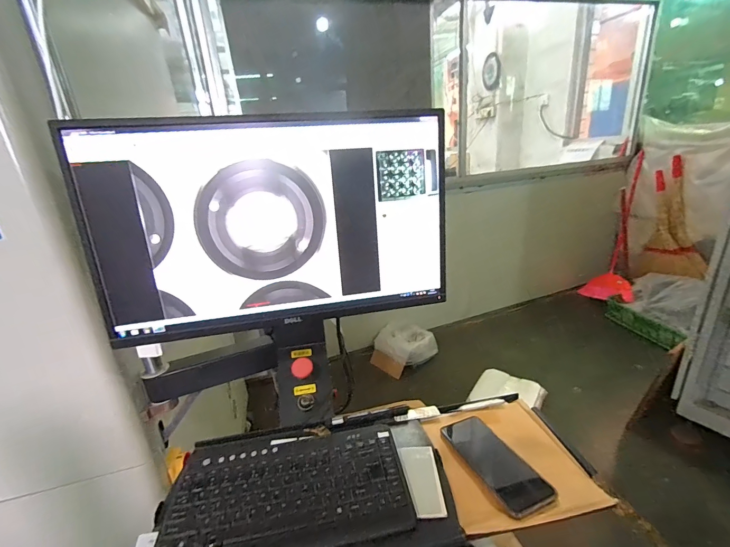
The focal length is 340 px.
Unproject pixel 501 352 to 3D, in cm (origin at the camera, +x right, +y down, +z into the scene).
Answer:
(89.9, 52.0, 223.7)

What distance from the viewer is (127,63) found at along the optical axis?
4.273ft

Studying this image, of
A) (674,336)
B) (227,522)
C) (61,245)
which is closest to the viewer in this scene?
(227,522)

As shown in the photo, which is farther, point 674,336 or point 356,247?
point 674,336

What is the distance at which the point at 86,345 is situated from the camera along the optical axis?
597 mm

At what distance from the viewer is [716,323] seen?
123.6 centimetres

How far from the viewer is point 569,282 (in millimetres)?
2391

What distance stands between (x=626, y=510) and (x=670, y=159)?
83.12 inches

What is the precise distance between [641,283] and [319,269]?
2.34m

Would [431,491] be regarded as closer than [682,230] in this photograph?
Yes

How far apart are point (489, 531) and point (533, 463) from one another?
130 millimetres

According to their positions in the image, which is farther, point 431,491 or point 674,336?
point 674,336

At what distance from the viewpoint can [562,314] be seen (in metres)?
2.29

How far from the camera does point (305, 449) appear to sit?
52.7 centimetres

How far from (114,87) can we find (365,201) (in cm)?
137.8

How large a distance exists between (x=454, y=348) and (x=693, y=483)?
117.1 cm

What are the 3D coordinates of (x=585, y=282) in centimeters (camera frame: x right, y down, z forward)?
(153.2, 6.4, 236.6)

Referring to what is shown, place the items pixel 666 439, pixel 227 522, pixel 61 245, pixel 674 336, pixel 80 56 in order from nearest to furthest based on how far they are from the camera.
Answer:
1. pixel 227 522
2. pixel 61 245
3. pixel 80 56
4. pixel 666 439
5. pixel 674 336

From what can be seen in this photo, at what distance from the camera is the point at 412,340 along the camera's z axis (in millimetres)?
2106

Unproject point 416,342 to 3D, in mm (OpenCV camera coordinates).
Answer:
(316, 423, 2087)

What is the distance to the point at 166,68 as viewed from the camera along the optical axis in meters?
1.34

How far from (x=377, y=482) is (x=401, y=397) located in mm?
1570

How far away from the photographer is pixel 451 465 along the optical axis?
0.50 meters
